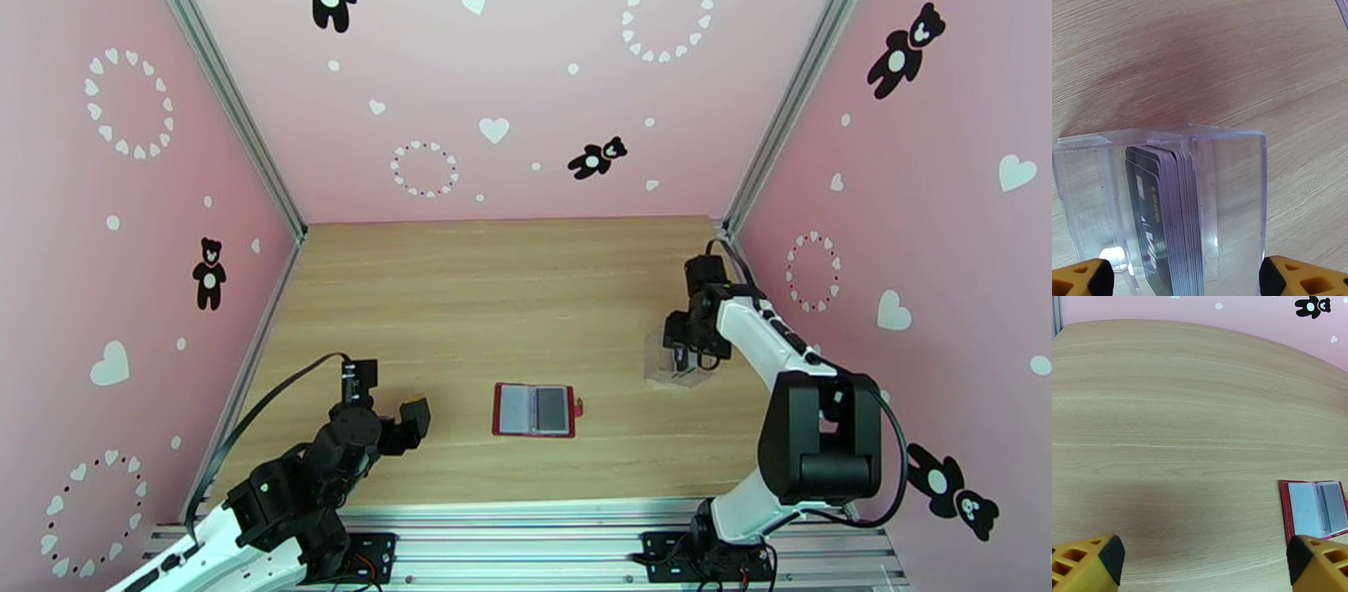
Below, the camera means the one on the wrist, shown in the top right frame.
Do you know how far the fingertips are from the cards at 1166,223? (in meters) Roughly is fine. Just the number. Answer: 0.02
